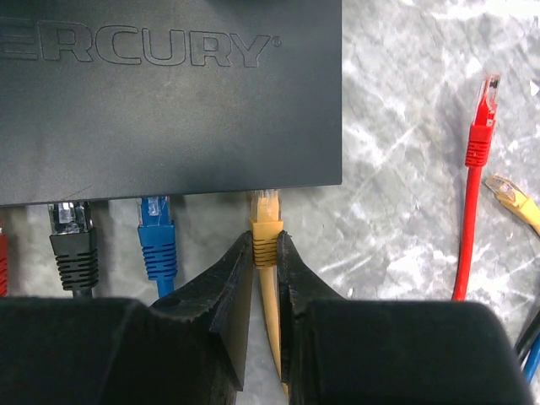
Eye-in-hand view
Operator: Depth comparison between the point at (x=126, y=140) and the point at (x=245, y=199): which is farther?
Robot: The point at (x=245, y=199)
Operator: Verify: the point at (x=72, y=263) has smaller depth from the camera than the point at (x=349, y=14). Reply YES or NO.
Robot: YES
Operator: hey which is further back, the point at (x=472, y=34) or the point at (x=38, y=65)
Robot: The point at (x=472, y=34)
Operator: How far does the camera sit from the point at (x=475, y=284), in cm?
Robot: 19.8 cm
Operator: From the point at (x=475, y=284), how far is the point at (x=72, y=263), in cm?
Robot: 21.2 cm
